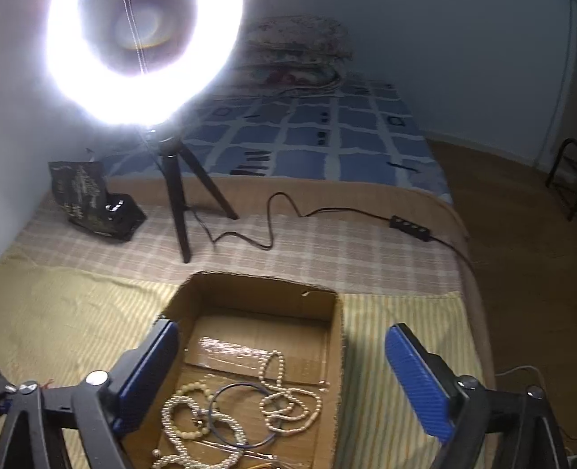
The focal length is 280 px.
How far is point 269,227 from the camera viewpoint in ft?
1.401

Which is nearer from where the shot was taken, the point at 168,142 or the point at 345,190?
the point at 168,142

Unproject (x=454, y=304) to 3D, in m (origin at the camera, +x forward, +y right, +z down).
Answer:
(0.298, 0.213, 0.086)

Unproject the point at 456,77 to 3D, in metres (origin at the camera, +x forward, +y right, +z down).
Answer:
(1.142, 0.945, -0.883)

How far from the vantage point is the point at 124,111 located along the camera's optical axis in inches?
10.86

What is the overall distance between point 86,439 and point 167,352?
0.056 m

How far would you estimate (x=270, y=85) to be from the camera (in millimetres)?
948

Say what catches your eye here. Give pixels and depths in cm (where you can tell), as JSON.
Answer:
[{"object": "black tripod", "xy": [179, 201], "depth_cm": 36.2}, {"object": "open cardboard box", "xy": [335, 336]}, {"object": "thin pearl necklace", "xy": [286, 402]}, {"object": "thick pearl rope", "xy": [187, 447]}, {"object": "dark bangle", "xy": [242, 416]}]

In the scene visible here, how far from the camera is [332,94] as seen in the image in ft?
3.224

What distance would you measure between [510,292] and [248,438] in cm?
92.4

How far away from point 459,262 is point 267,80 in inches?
36.02

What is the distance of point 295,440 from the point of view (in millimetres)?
209

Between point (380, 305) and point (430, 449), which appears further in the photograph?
point (380, 305)

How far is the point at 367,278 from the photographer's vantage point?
0.349m

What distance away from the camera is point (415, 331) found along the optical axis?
0.283 meters

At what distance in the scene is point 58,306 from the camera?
31.7 centimetres

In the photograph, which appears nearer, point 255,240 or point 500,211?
point 255,240

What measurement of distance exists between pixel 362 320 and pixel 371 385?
79 millimetres
